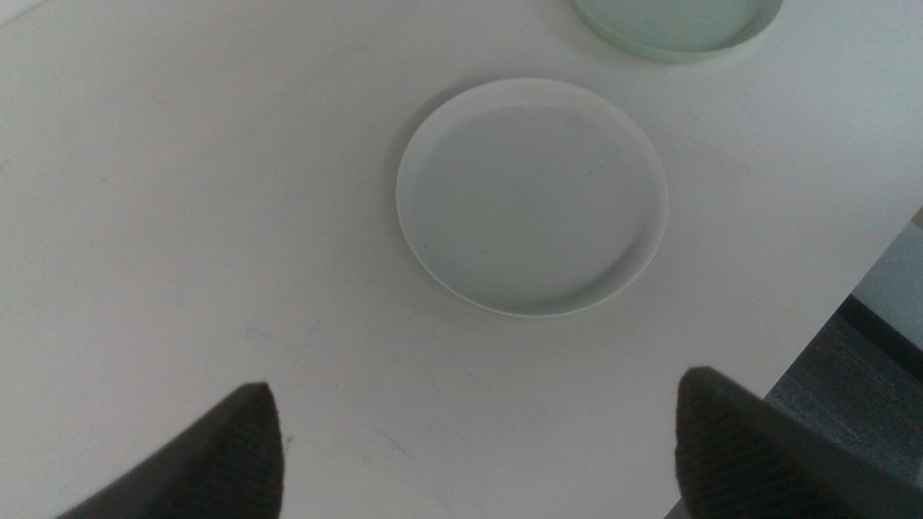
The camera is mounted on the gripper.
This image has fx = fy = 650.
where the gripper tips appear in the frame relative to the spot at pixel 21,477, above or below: above
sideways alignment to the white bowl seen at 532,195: right 1.9 in
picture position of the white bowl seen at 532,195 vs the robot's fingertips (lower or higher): higher
